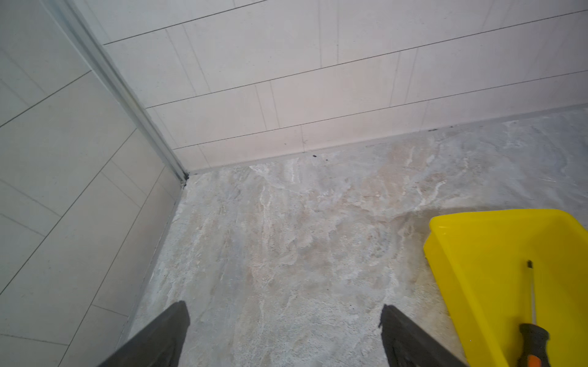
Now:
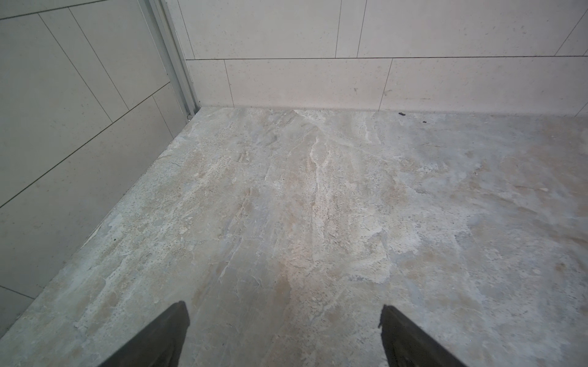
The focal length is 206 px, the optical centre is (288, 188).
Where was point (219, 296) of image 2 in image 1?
[222, 288]
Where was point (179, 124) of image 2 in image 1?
[177, 190]
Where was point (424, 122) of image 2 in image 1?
[326, 160]
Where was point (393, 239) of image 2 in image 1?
[300, 241]
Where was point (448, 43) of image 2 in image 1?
[329, 112]
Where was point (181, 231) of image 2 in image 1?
[197, 263]
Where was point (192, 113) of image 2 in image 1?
[183, 179]
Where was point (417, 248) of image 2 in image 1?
[310, 243]
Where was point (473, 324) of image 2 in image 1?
[327, 272]
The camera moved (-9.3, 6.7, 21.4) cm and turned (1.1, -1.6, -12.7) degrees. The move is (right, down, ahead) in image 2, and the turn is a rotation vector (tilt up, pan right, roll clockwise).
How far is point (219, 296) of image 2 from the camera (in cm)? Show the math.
In image 1: (222, 288)
Lens distortion: small, but non-square pixels can throw off triangulation
Depth ≈ 17.8 cm
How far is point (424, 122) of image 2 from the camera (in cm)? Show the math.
In image 1: (326, 160)
Lens distortion: small
Corrected for the turn = (326, 160) rotated by (-1.1, 1.6, 12.7) degrees = (337, 174)
Shift in x = 337 − 424 = -87 px
Pixels from centre = 337 − 288 = 49 px
Depth = (focal length × move right − pixels from centre × move ahead) ÷ shift = (206 × (-9.3) − 49 × 21.4) ÷ (-87) = (-1915.8 − 1048.6) ÷ (-87) = -2964.4 ÷ (-87) = 34.1 cm
